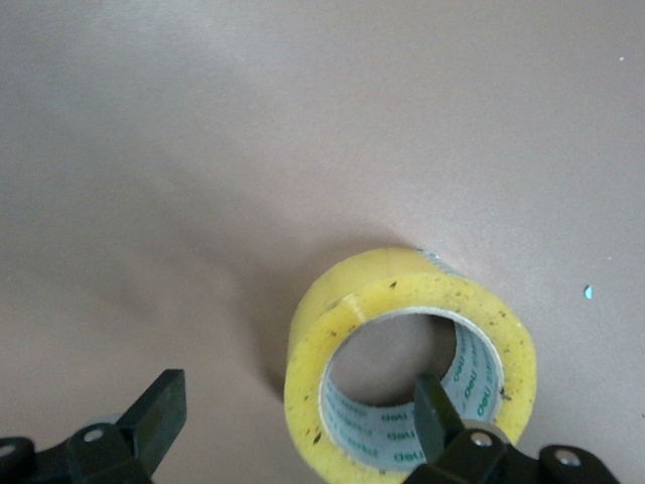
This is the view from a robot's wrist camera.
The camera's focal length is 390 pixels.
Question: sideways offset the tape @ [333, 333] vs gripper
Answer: right: 1.3 cm

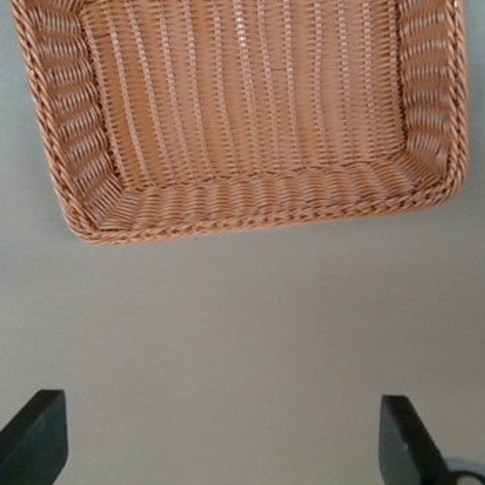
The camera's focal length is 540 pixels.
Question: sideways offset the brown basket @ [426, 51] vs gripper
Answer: right: 15.0 cm

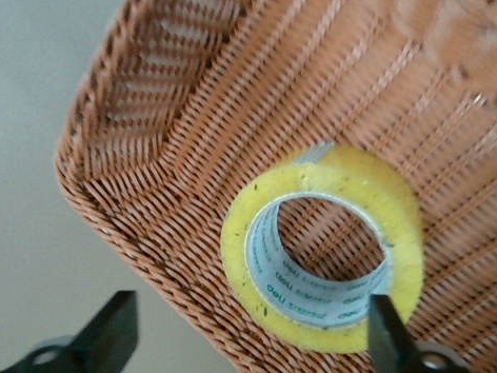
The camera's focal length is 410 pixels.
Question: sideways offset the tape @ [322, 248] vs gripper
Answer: right: 4.0 cm

